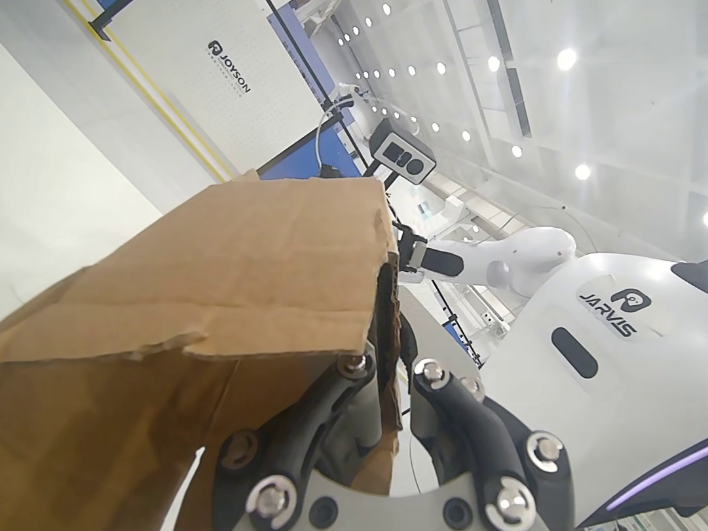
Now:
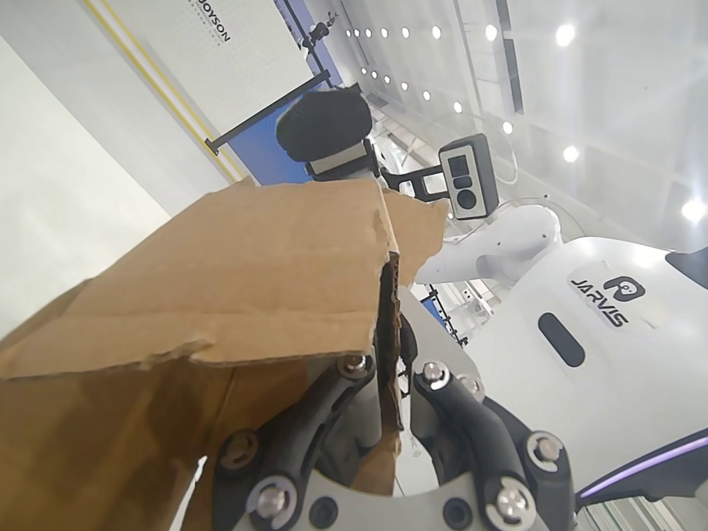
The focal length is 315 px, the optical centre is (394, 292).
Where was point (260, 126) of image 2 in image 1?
[278, 167]
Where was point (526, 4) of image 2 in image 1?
[526, 34]
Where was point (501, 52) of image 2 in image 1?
[505, 81]
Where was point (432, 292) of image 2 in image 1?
[451, 316]
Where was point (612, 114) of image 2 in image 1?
[620, 130]
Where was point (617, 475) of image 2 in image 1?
[640, 484]
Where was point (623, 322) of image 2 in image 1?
[632, 332]
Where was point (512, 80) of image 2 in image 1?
[518, 106]
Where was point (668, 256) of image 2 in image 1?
[674, 267]
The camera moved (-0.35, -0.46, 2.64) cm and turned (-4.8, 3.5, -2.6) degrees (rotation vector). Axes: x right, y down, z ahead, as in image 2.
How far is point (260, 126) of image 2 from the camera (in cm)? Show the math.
In image 1: (278, 167)
Lens distortion: small
Corrected for the turn = (278, 167) rotated by (4.8, -3.5, 2.6) degrees = (257, 126)
Shift in x = 257 - 260 = -3 px, too small to triangulate
Depth ≈ 256.7 cm
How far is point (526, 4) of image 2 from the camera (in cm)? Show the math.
In image 1: (526, 34)
Lens distortion: too large to triangulate
Depth ≈ 382.4 cm
